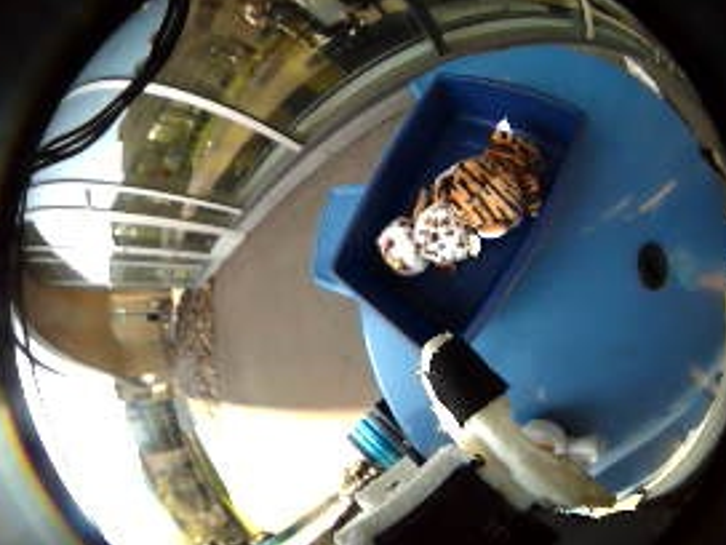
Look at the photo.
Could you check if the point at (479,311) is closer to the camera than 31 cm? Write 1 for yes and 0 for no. 1
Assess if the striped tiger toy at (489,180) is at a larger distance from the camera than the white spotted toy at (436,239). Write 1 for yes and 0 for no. 0
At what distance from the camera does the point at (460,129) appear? 29.7 cm.
